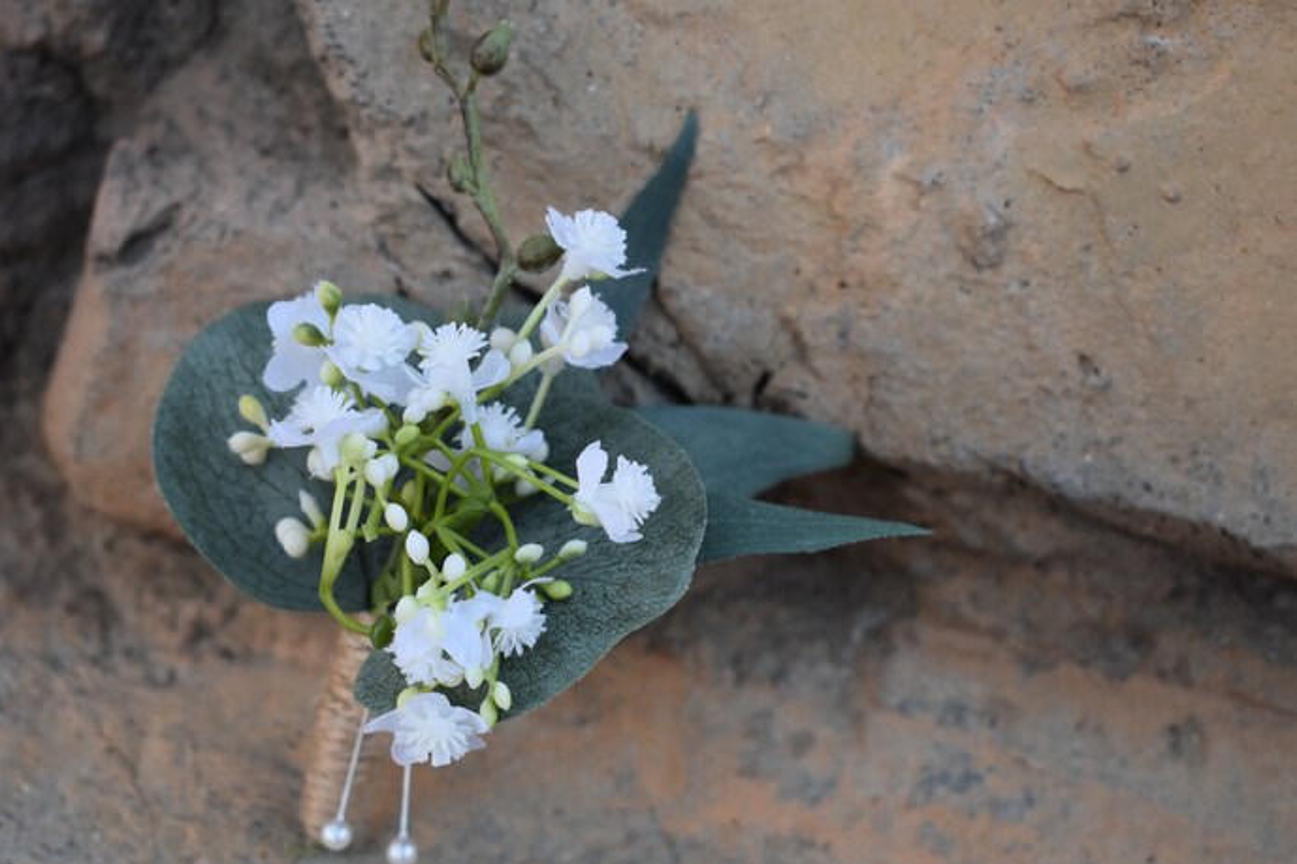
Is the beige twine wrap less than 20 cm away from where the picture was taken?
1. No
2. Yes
1

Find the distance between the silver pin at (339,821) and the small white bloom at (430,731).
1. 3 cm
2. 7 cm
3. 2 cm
2

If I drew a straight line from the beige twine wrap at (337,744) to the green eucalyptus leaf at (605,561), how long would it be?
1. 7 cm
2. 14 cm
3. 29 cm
1

